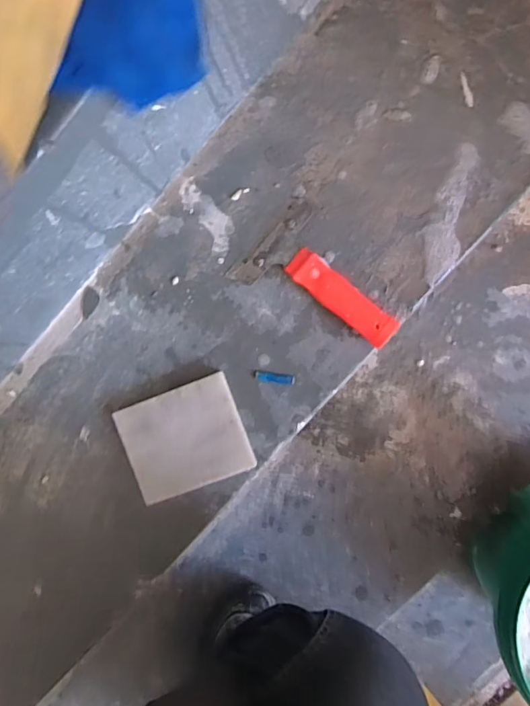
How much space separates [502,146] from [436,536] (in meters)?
0.470

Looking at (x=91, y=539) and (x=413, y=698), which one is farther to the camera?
(x=91, y=539)

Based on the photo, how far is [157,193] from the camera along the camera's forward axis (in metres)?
0.464

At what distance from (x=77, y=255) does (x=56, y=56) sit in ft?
0.611

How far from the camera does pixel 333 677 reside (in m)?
0.314

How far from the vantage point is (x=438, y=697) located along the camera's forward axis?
76.9 cm

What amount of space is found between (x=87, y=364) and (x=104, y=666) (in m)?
0.486

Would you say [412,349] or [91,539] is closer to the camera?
[91,539]

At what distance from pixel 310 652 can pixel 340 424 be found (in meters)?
0.332

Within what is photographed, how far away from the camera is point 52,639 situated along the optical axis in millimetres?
516

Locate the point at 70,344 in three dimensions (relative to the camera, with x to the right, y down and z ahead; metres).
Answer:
(-0.204, -0.009, 0.493)

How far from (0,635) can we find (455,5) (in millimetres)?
801

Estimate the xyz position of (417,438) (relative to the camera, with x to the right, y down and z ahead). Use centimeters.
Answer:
(20.1, 11.3, 61.9)

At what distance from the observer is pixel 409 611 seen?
2.528 ft

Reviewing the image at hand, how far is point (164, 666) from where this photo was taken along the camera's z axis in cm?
68.1

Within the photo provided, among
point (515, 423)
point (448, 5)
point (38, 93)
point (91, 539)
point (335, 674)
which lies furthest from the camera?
point (515, 423)

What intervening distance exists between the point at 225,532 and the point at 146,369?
0.298m

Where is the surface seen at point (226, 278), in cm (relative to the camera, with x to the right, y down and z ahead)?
(-3.8, -7.5, 46.9)

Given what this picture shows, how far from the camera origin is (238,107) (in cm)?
45.8

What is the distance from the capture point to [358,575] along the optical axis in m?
0.633

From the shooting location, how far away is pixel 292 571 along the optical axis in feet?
2.114

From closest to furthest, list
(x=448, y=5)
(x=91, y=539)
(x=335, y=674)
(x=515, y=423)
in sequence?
1. (x=335, y=674)
2. (x=448, y=5)
3. (x=91, y=539)
4. (x=515, y=423)

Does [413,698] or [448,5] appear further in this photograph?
[448,5]
